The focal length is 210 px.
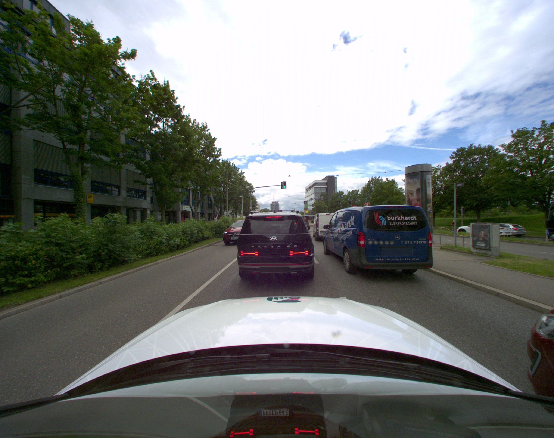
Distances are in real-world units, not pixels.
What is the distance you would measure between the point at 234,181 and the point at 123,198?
2459cm

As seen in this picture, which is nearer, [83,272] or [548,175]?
[83,272]

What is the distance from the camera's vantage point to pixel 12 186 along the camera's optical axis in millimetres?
12349

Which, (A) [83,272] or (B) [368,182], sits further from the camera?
(B) [368,182]

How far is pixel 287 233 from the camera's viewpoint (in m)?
4.52

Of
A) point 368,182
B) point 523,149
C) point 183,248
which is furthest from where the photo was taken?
point 368,182

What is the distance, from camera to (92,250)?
19.4ft

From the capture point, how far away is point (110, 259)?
22.3 feet

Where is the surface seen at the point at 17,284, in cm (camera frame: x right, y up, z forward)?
(-578, -144, 455)

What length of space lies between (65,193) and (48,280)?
14106 mm

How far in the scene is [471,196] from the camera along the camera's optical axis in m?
30.7

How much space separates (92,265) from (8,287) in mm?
1989

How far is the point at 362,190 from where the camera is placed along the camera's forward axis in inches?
2432

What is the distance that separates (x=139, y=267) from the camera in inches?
278

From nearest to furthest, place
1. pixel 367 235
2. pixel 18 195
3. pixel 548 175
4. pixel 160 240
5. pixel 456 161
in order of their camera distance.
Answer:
pixel 367 235
pixel 160 240
pixel 18 195
pixel 548 175
pixel 456 161

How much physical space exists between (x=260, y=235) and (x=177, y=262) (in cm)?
527

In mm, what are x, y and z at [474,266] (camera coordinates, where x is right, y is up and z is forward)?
(5516, -1360, 5915)

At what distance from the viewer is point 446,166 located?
32.7 metres

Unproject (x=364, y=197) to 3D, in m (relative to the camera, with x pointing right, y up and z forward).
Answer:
(25.62, 6.27, 63.75)

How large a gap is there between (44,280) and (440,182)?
142 ft

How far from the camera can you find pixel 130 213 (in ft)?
81.5

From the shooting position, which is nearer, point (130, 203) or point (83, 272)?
point (83, 272)

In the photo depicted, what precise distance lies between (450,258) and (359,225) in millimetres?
4494
